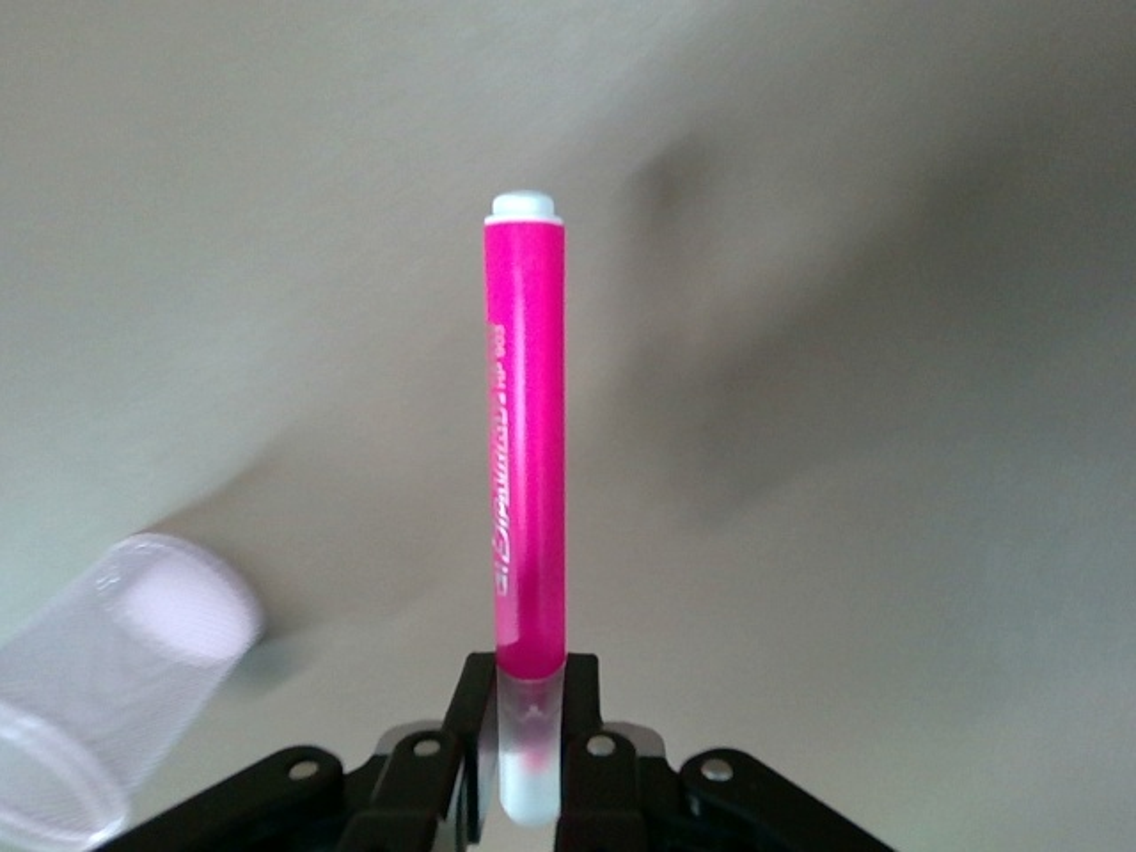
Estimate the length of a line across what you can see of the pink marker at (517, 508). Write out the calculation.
True size ≈ 1.4 cm
Endpoints: (491, 508), (562, 508)
Apparent size = 562 - 491 = 71 px
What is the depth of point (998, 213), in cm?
18.5
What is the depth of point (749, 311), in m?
0.21
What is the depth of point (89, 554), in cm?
33.5
